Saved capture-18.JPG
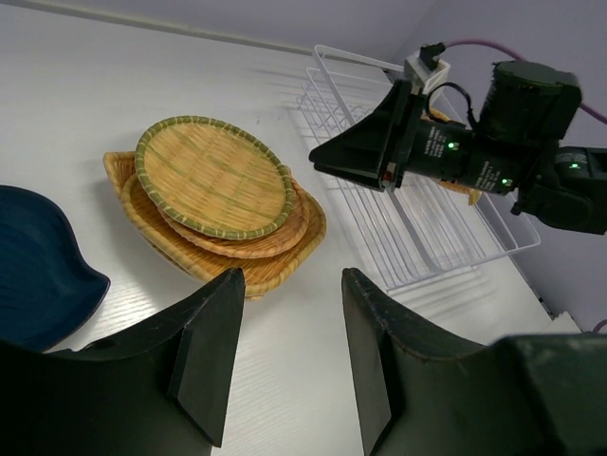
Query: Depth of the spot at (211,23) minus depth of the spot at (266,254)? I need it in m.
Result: 0.290
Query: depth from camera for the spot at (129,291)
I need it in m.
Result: 0.366
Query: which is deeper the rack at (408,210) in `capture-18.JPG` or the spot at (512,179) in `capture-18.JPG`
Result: rack at (408,210) in `capture-18.JPG`
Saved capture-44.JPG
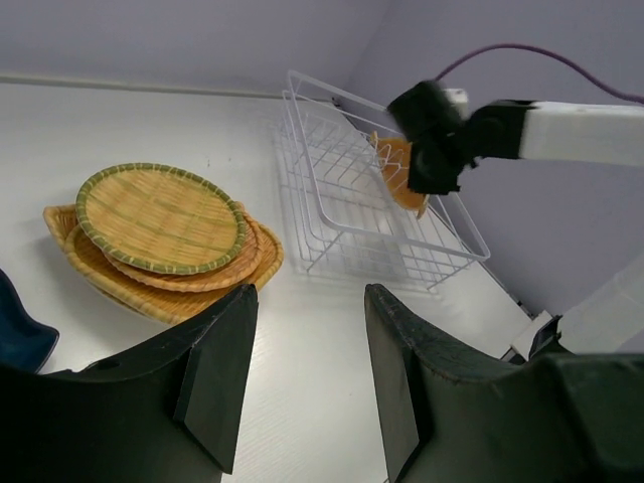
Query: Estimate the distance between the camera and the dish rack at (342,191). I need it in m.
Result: 0.763
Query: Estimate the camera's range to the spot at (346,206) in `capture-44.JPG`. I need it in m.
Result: 0.734
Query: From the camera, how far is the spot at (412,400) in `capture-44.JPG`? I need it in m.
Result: 0.071
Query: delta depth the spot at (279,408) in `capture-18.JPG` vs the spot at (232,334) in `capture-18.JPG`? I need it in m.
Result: 0.252
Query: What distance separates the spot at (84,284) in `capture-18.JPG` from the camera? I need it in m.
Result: 0.331
